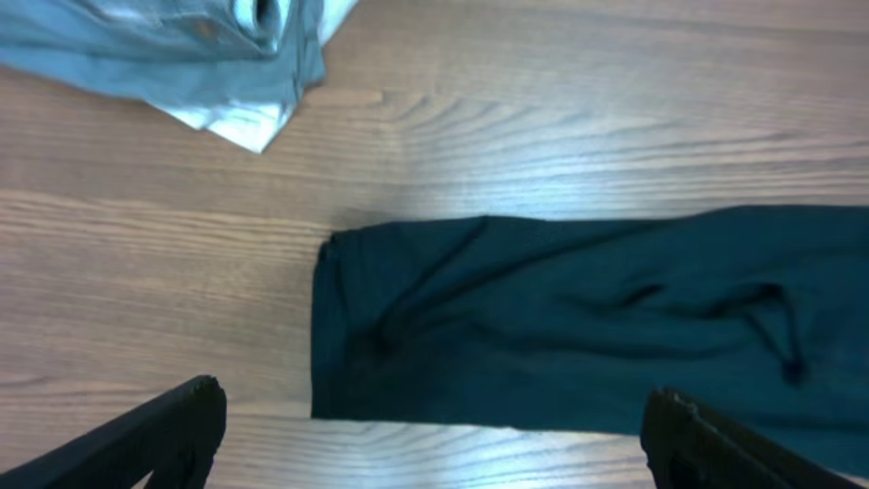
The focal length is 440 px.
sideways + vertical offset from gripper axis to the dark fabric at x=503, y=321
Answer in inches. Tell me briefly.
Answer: You'd move 2.3in right and 6.3in down.
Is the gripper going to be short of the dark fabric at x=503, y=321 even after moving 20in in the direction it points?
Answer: Nope
